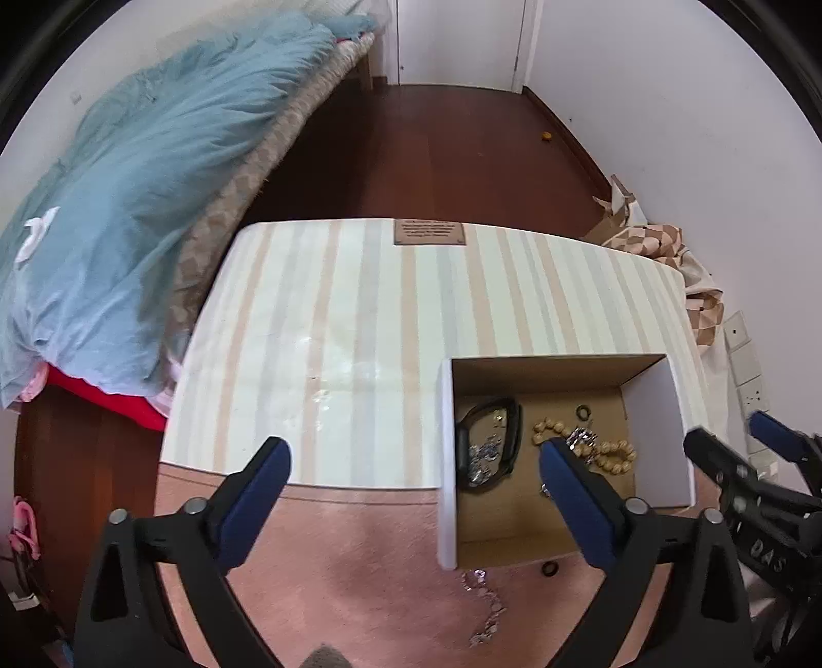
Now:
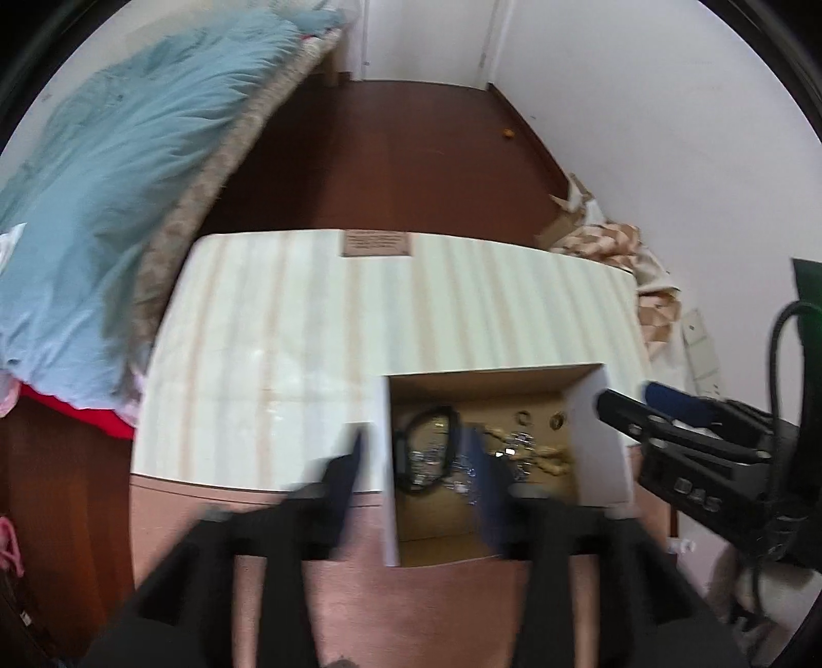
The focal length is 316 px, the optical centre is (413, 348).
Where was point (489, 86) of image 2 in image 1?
[524, 89]
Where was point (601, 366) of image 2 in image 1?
[664, 358]
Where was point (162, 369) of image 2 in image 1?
[200, 355]
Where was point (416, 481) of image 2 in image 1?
[474, 478]
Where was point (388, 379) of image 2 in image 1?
[451, 365]
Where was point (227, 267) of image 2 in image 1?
[274, 255]
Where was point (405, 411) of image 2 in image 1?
[464, 402]
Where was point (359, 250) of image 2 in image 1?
[412, 238]
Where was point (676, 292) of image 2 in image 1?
[719, 294]
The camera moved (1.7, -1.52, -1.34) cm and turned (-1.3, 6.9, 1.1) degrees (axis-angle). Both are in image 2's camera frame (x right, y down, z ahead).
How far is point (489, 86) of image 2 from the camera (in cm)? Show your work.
Same point in image 1: (524, 89)
Lens distortion: too large to triangulate
Depth ≈ 159.2 cm
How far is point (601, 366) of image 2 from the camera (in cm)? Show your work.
Same point in image 1: (664, 358)
Lens distortion: too large to triangulate
Depth ≈ 21.9 cm
